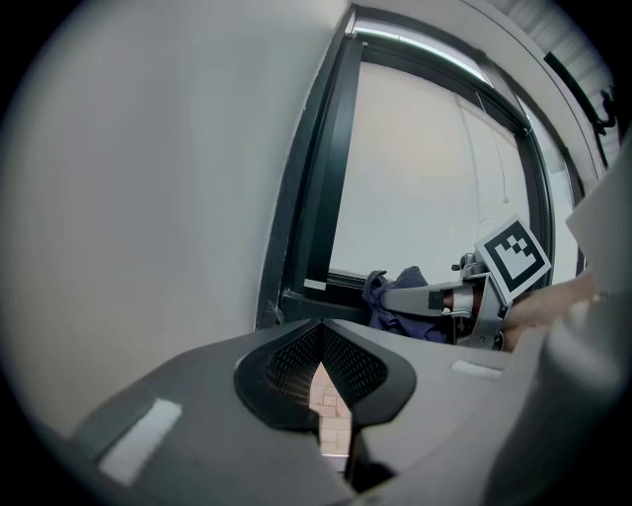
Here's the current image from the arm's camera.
| larger camera distance the spot at (205,238) or the spot at (422,277) | the spot at (422,277) |
| camera-to-spot at (347,202) distance | 31 cm |
| the spot at (286,357) range from camera | 6 cm |
| the spot at (297,153) vs the spot at (274,113) nearer | the spot at (274,113) |
